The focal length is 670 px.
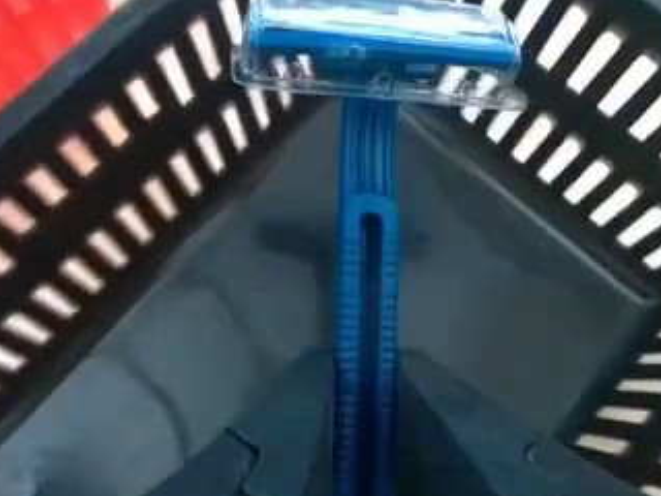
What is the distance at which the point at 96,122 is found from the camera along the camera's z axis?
109mm

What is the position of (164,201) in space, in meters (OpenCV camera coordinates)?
(-0.033, -0.009, 0.134)

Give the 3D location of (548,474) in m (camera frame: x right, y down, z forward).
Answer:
(0.021, 0.022, 0.066)

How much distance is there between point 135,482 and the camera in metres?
0.13

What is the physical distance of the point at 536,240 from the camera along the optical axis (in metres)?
0.14

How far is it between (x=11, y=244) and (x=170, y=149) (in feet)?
0.11

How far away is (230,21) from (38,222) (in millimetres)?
48

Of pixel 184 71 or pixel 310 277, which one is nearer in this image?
pixel 184 71

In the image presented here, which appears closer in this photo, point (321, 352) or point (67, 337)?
point (321, 352)

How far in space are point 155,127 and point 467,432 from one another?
0.253ft

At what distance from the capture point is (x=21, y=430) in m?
0.13

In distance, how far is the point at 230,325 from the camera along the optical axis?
0.455 ft

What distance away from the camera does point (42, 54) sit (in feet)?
0.46

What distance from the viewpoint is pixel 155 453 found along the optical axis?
0.13 metres

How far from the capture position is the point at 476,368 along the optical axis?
13.8 cm

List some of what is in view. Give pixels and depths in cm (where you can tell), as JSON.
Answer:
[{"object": "dark blue razor", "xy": [362, 193], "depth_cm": 10.6}, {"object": "black mesh basket", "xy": [647, 193]}]

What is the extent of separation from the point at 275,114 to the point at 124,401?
6.7cm

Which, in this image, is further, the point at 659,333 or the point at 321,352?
the point at 659,333
